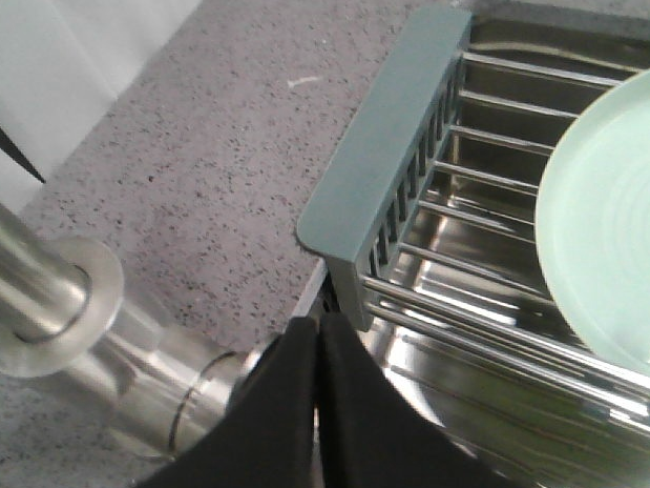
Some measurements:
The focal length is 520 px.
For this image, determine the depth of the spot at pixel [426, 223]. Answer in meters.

0.344

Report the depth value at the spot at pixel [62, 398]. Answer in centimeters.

16.4

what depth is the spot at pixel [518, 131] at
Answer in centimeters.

36.2

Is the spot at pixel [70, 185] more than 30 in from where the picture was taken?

no

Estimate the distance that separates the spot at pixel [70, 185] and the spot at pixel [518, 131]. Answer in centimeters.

29.6

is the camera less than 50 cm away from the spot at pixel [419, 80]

yes

